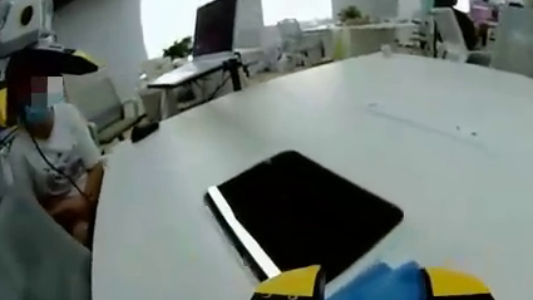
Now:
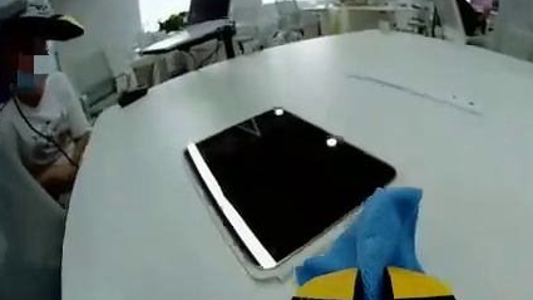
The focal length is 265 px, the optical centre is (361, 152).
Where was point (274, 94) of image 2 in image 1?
[284, 132]
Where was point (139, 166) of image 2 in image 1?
[161, 209]
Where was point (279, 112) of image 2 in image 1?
[291, 154]
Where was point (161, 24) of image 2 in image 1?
[165, 51]
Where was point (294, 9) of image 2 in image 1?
[296, 31]
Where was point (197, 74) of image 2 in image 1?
[207, 108]
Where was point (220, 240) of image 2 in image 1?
[249, 283]
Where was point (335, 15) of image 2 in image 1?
[337, 35]
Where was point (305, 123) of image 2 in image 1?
[316, 166]
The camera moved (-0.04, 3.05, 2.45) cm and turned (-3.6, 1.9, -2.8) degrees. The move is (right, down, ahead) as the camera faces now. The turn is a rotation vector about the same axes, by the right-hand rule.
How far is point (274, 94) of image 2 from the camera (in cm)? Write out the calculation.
Same point in image 1: (284, 132)
Lens distortion: too large to triangulate
Depth by eye ≈ 44.4 cm
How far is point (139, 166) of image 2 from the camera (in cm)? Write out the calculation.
Same point in image 1: (161, 209)
Lens distortion: too large to triangulate
Depth by eye ≈ 26.7 cm
